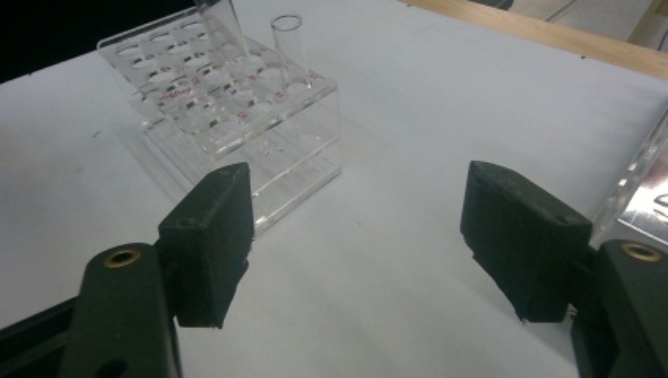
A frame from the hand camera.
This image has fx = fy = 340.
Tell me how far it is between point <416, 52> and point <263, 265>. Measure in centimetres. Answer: 26.0 centimetres.
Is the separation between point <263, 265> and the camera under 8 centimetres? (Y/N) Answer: N.
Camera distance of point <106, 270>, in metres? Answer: 0.065 metres.
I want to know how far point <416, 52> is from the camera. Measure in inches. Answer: 13.3 inches.
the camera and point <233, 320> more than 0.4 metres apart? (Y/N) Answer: N.
